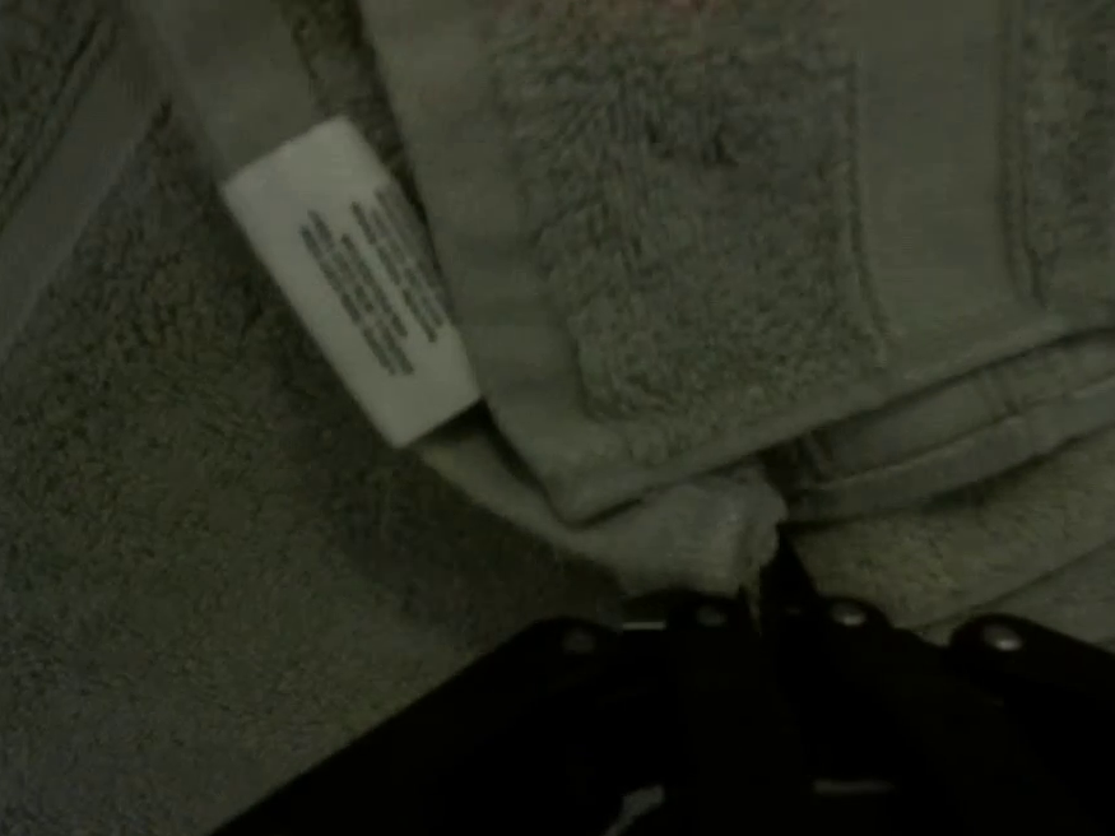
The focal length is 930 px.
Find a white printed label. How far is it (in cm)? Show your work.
Location: (351, 282)
Opposite edges: (279, 147), (458, 415)
Size in the image = sqrt((458 - 279)^2 + (415 - 147)^2) = 322 px
True size ≈ 5.0 cm
Depth = focal length * true size / size in the image = 930 * 5.0 / 322 = 14.4 cm
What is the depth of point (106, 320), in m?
0.166
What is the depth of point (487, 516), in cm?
17.8
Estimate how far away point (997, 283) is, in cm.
16.1
